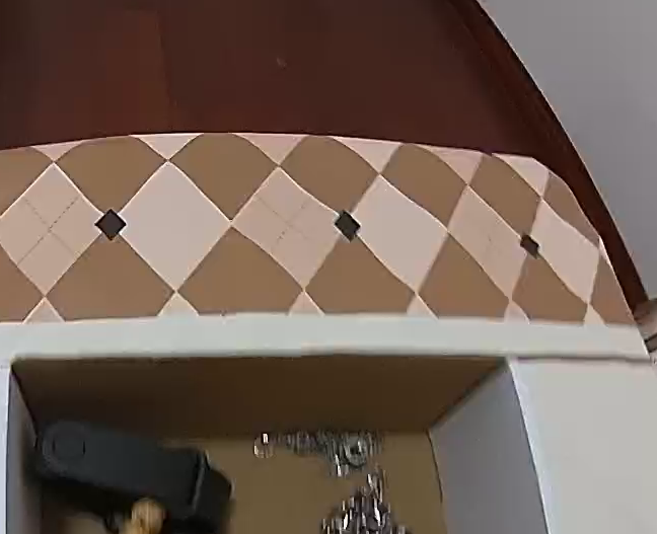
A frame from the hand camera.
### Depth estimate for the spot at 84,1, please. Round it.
116 cm

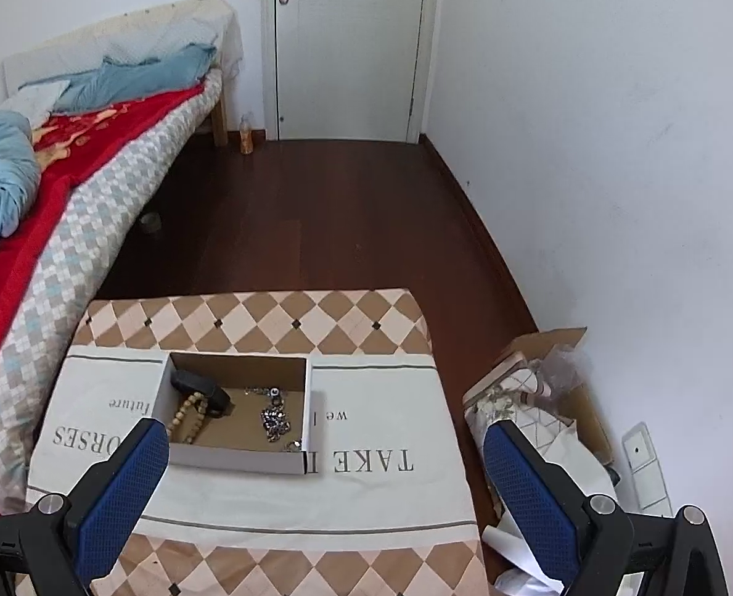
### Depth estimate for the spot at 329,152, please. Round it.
205 cm

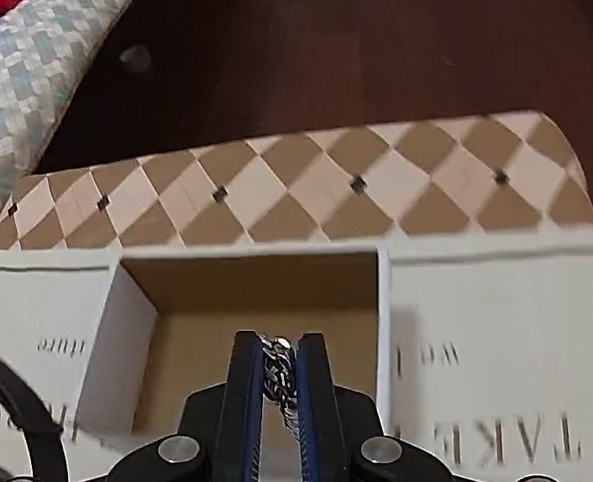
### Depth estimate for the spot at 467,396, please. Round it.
31 cm

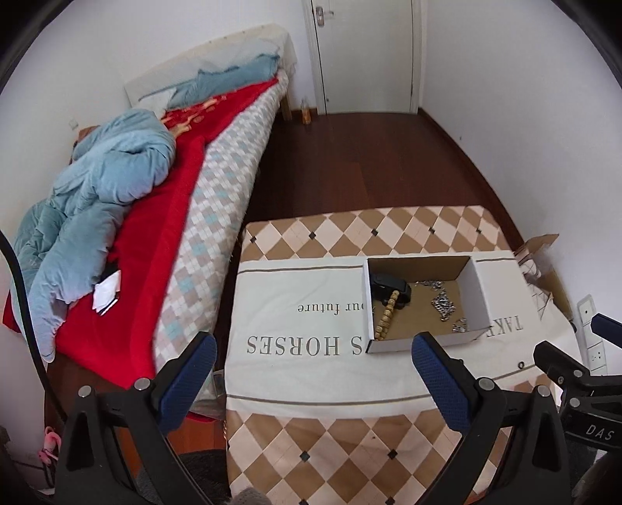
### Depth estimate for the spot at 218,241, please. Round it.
50 cm

